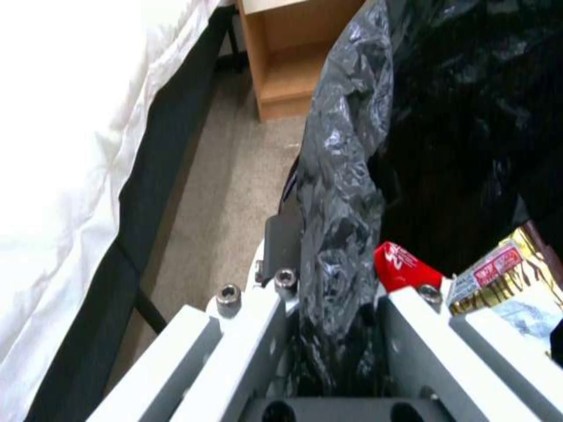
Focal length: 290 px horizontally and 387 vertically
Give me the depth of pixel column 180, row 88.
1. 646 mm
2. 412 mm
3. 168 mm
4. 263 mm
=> 1
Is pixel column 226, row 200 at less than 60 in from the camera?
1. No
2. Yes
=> 2
